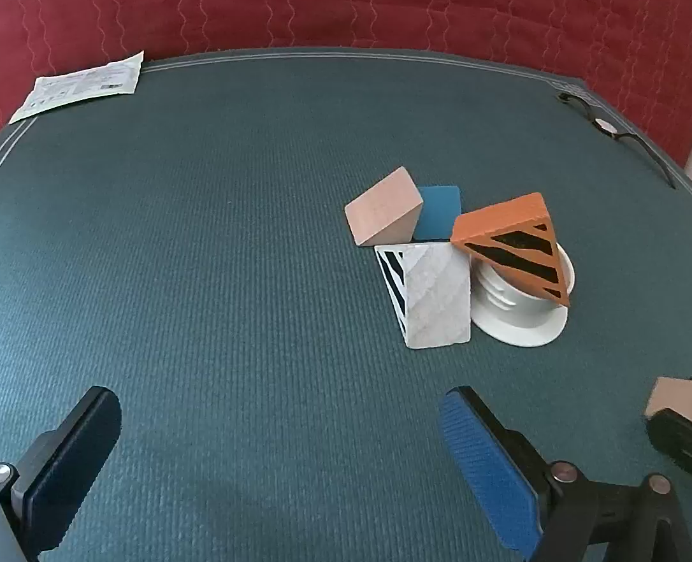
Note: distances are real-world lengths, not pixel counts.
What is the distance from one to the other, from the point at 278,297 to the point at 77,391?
94 mm

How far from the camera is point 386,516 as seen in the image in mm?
113

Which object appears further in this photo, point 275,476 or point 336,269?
point 336,269

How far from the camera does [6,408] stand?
11.1 cm

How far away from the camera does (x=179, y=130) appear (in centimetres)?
25.6

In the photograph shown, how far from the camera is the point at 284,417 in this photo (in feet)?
0.43

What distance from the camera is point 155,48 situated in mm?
354

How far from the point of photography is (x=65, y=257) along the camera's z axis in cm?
16.7

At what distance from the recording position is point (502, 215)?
148 millimetres

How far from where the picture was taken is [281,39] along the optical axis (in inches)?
15.32

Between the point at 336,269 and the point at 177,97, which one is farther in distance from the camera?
the point at 177,97

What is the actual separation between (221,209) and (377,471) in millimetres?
151

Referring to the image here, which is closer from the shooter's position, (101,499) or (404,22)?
(101,499)

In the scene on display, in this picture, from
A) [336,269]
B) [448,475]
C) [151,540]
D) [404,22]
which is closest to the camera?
[151,540]

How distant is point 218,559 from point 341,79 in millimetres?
367

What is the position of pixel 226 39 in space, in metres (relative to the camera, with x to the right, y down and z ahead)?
(-0.126, -0.276, 0.373)

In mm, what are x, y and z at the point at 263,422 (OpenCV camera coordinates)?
(-28, 50, 130)

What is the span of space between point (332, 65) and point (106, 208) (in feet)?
0.90

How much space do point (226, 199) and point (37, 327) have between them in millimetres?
121

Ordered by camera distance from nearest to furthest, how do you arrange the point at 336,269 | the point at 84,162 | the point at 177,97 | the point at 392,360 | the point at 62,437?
the point at 62,437
the point at 392,360
the point at 336,269
the point at 84,162
the point at 177,97

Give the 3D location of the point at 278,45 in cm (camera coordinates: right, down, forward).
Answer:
(-6.9, -27.3, 39.4)

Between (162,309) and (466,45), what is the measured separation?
48.9 centimetres

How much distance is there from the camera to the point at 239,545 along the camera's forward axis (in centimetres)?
10.0
